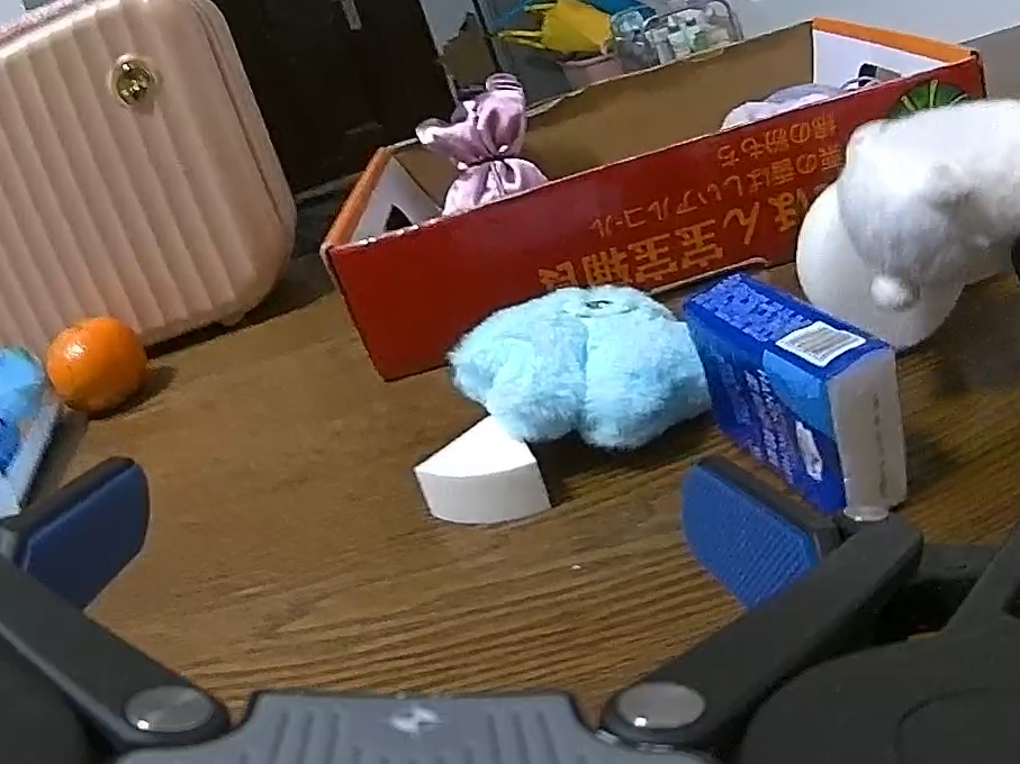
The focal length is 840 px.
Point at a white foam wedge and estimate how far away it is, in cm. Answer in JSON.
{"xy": [484, 481], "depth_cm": 26.4}
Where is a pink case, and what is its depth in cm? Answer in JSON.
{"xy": [64, 170], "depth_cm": 51.2}
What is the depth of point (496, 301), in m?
0.380
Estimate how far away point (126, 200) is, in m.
0.520
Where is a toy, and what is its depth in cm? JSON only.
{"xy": [975, 192], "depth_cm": 19.1}
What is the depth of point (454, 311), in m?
0.383
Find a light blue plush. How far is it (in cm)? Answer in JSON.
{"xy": [575, 366], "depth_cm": 27.5}
